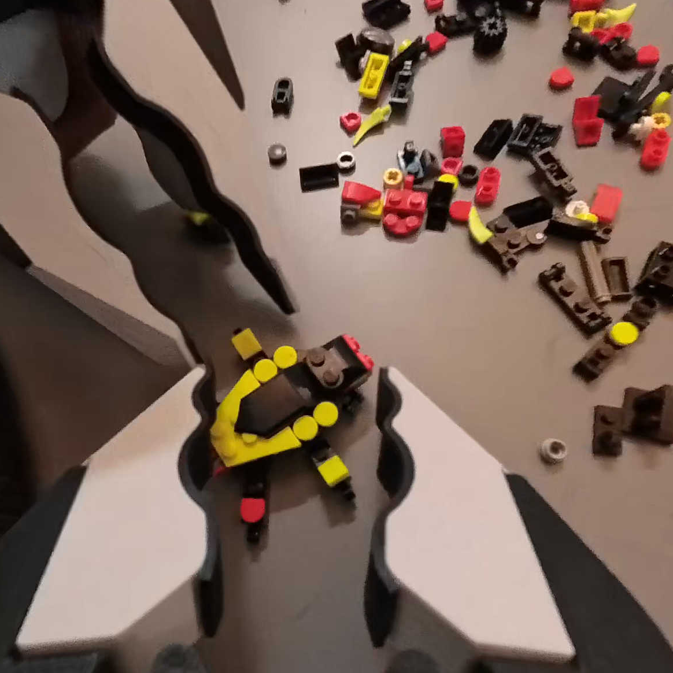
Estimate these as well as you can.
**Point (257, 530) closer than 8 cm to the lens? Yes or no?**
no

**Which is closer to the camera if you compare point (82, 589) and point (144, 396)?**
The closer one is point (82, 589).

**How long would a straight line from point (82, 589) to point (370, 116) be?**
I'd say 20.7 cm.

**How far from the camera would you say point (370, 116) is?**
About 21.7 cm.

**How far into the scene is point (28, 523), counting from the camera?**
Roughly 7.0 cm.

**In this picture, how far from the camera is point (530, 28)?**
The depth is 23.6 cm.

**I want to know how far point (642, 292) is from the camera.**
I'd estimate 18.2 cm.

